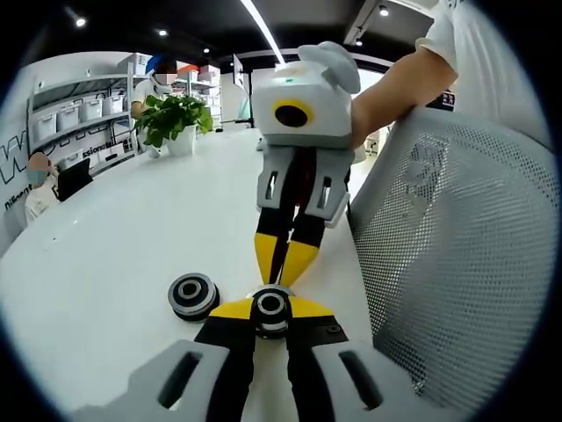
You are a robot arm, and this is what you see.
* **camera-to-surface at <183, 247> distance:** 20 cm
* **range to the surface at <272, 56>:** 400 cm
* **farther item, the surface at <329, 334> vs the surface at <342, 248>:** the surface at <342, 248>
